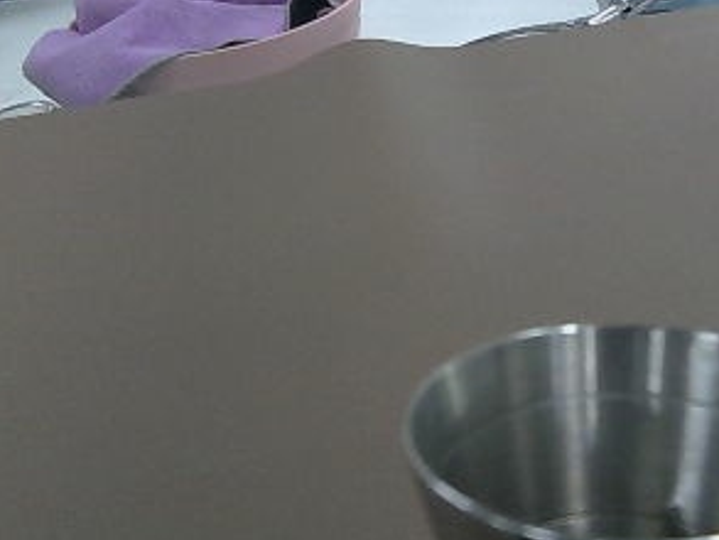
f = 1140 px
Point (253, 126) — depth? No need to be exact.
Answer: I'd estimate 22 in.
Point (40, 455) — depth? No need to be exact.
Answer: I'd estimate 14 in.
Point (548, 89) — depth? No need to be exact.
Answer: I'd estimate 21 in.
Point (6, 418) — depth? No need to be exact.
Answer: I'd estimate 15 in.
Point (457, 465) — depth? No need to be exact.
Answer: I'd estimate 5 in.
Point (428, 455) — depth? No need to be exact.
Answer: I'd estimate 5 in.
